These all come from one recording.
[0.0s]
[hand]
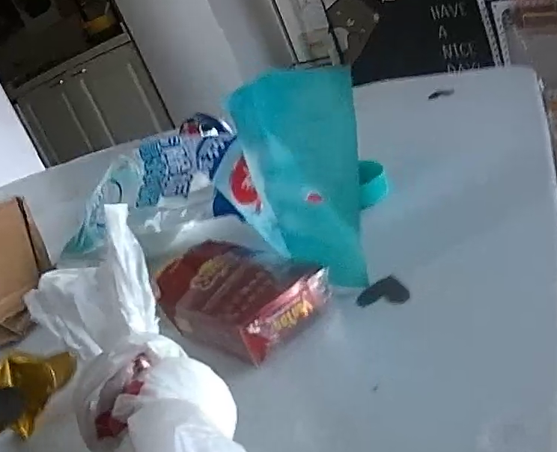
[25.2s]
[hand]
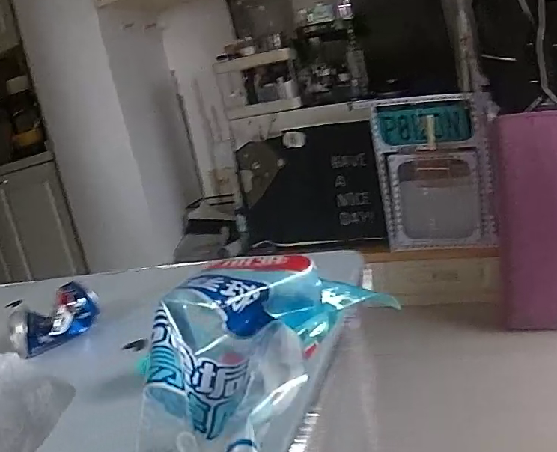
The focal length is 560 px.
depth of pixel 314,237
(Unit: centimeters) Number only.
237.8

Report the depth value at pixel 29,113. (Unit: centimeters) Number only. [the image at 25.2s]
259.1

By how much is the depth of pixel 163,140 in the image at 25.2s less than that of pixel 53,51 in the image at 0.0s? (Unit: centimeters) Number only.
39.5

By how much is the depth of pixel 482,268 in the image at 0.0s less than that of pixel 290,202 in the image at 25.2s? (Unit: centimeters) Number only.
211.3

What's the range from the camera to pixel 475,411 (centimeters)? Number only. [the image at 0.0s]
18.7

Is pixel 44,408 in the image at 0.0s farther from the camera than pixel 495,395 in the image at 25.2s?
nope

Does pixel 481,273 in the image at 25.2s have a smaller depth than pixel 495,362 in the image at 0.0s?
nope

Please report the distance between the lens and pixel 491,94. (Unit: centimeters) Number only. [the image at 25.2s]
190.7

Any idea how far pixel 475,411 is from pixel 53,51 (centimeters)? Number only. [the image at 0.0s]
334.8

